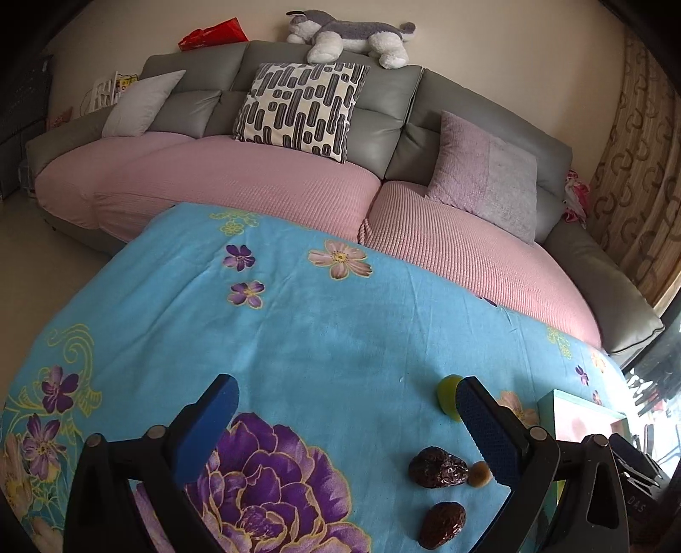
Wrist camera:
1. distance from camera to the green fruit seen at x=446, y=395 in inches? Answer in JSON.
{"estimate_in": 8.9}
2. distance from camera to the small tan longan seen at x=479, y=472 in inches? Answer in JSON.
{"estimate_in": 6.8}
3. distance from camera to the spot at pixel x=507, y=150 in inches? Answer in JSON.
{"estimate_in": 25.5}
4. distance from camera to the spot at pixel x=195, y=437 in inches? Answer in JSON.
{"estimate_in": 2.6}
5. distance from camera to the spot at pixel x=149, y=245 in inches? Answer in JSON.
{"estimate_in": 10.5}
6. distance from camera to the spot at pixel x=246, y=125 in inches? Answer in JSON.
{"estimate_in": 24.9}
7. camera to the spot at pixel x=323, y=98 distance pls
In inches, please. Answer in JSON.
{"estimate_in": 24.5}
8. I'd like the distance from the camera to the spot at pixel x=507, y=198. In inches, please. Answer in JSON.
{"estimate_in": 25.1}
